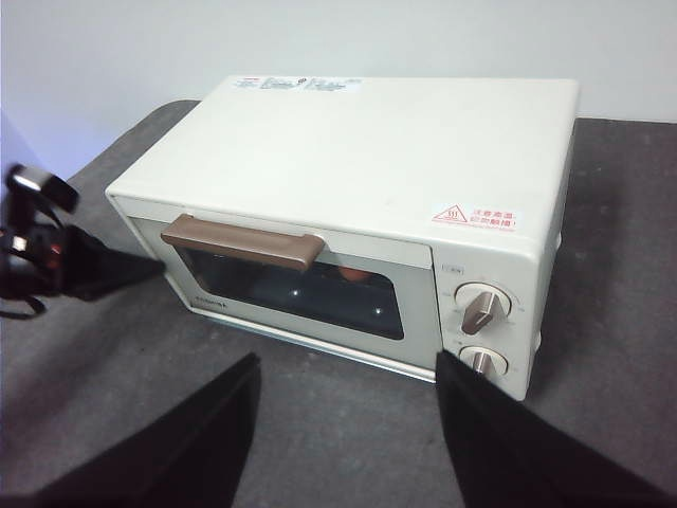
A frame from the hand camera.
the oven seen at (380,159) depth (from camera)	14.4 inches
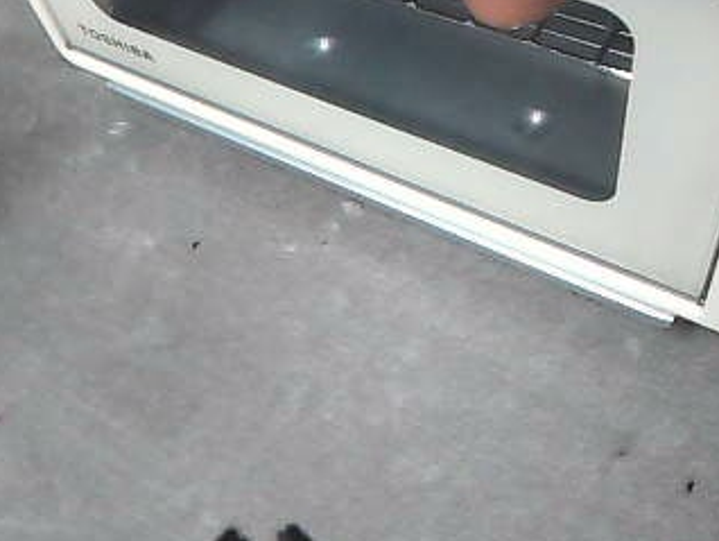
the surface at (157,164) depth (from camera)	18.4 inches
